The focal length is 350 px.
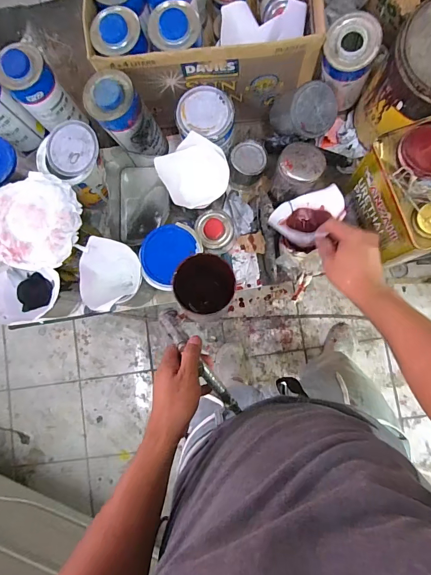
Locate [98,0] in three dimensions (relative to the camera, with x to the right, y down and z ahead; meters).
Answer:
(-0.196, -0.482, 0.581)

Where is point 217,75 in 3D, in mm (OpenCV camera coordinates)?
(3, -367, 602)

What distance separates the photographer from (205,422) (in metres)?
0.58

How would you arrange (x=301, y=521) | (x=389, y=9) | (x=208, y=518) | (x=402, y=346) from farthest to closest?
1. (x=389, y=9)
2. (x=402, y=346)
3. (x=208, y=518)
4. (x=301, y=521)

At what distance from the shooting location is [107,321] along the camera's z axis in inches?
60.32

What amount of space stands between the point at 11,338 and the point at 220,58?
1466 mm

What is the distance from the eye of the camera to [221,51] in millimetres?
554

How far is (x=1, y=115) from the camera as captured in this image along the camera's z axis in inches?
25.90

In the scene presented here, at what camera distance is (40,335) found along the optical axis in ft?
4.96

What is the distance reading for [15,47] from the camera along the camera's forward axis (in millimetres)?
578

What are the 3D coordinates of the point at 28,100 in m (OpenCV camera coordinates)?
(-0.331, -0.332, 0.618)

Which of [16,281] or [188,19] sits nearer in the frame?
[188,19]

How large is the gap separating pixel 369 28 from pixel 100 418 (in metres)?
1.51

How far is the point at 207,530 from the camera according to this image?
28.6cm

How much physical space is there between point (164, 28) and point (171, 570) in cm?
68.0

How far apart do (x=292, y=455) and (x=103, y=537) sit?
213 mm

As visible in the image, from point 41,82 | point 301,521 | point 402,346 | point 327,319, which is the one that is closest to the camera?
point 301,521

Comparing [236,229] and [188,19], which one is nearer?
[188,19]

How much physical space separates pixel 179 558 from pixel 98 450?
53.72 inches

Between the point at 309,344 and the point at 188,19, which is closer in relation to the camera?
the point at 188,19

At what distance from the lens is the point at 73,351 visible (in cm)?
151.4

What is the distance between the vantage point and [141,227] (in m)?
0.74

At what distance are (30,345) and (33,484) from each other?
0.58 m
